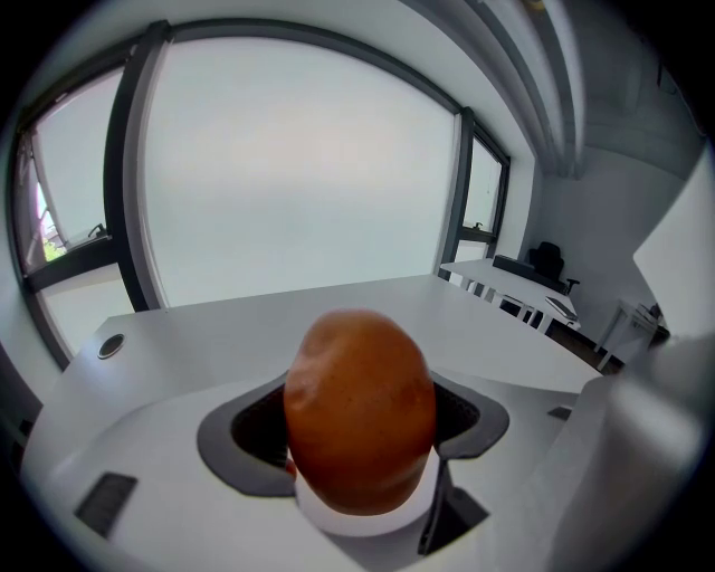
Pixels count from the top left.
Give me the depth of the point at x=406, y=146. Answer in m. Return JSON.
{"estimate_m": 0.707}

Need depth of the point at x=368, y=263 from the camera. Answer in m. Return JSON.
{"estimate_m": 0.889}

Taking 0.17 m as the threshold, is the point at x=269, y=303 beyond it from the camera? Return JSON.
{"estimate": true}

Which one is closer up, the point at x=511, y=286 or the point at x=265, y=359? Return JSON.
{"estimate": "point at x=265, y=359"}

Depth to the point at x=458, y=187, please. Answer in m. Return JSON.
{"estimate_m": 0.913}

How much distance separates the camera from the point at x=356, y=275? Answer in m. Return JSON.
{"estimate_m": 0.888}

